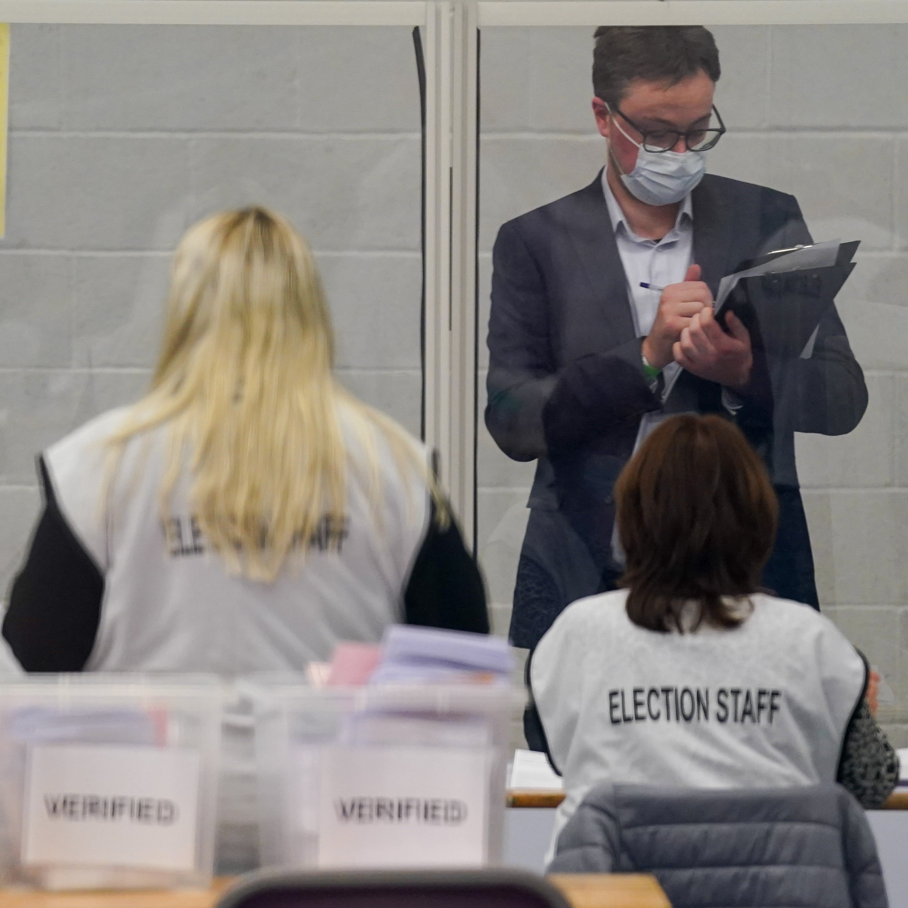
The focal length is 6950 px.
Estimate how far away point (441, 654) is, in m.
11.24
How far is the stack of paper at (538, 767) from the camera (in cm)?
1330.7
